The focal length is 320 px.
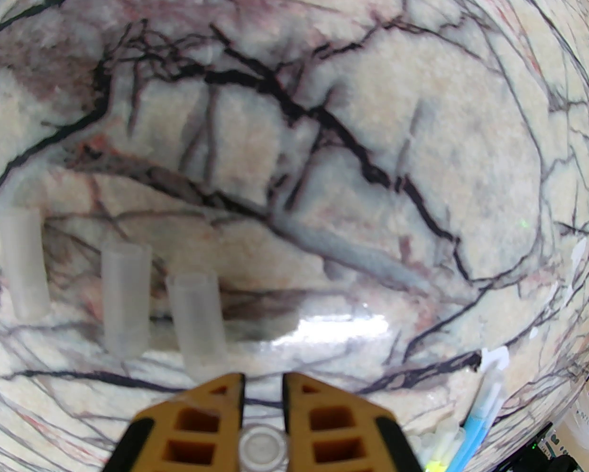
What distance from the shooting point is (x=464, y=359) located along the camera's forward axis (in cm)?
14.1

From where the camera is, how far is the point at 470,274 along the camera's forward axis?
0.404 feet

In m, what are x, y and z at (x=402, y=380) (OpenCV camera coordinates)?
(0.052, 0.068, 0.131)

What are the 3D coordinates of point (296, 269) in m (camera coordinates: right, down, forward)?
(0.001, 0.011, 0.101)

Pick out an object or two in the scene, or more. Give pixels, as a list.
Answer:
- clear cap (262,450)

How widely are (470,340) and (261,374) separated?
0.11 meters

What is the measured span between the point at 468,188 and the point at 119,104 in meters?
0.13

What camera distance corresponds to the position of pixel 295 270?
101mm

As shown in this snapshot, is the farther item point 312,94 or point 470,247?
point 470,247

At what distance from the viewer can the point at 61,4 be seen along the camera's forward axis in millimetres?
57

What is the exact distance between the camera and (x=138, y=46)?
0.07m

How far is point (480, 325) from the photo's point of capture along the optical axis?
5.38 inches

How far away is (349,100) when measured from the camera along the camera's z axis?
0.09 metres

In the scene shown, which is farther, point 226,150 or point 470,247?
point 470,247

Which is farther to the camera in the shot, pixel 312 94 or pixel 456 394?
pixel 456 394

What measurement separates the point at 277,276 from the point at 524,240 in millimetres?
130

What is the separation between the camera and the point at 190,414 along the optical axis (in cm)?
6.7

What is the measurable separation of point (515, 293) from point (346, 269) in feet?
0.38
